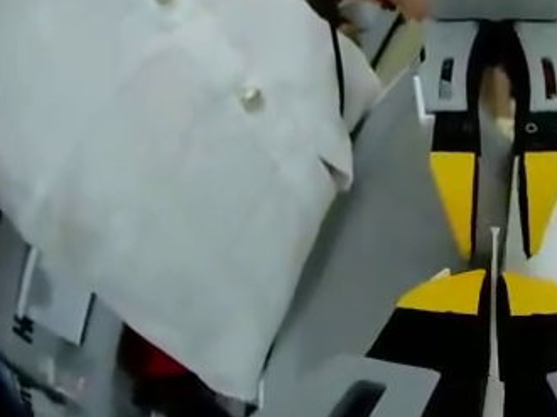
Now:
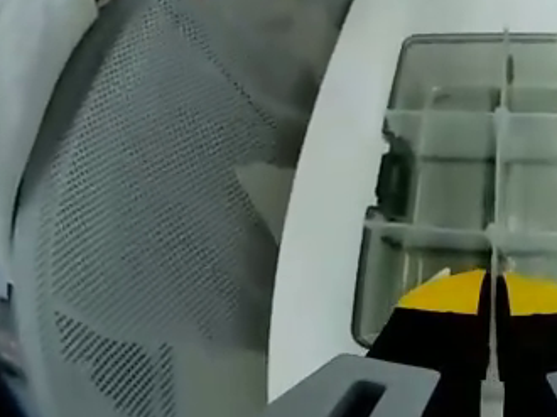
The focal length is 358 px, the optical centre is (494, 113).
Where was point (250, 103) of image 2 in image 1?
[452, 252]
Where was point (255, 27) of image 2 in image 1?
hidden
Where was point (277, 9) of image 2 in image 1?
hidden
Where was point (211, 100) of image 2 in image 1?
[426, 254]
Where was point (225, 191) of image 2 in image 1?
hidden
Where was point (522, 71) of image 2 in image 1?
out of view
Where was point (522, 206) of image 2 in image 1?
out of view
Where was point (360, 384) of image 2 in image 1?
on the gripper
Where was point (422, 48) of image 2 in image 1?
out of view
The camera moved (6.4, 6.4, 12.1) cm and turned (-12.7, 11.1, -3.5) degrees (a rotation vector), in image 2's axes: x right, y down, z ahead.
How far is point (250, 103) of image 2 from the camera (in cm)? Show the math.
Same point in image 1: (452, 252)
Lens distortion: too large to triangulate
Estimated depth ≈ 21.4 cm
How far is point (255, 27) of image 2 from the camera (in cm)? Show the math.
Same point in image 1: hidden, so can't triangulate
Estimated depth ≈ 21.9 cm
